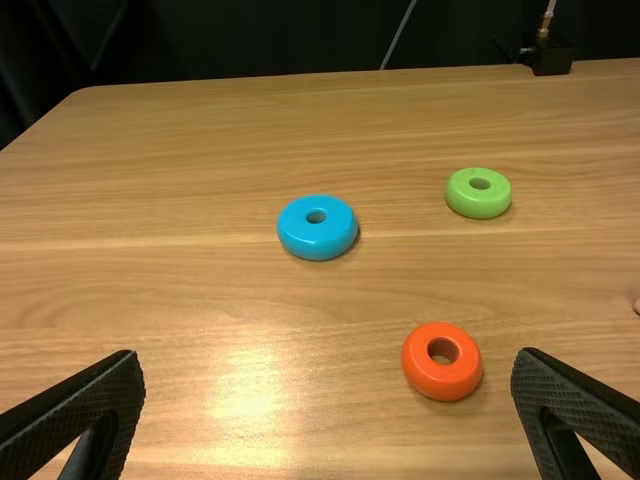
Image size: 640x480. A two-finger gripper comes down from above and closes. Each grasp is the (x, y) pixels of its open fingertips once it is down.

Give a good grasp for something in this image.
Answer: [[384, 348], [500, 390]]

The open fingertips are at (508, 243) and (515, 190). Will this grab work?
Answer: No

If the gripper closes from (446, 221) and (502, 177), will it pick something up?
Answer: Yes

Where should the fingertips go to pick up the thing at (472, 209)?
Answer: [[433, 190], [523, 208]]

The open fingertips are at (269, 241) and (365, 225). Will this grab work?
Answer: Yes

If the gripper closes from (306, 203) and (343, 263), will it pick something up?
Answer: Yes

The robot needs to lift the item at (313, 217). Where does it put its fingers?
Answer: [[265, 238], [370, 228]]

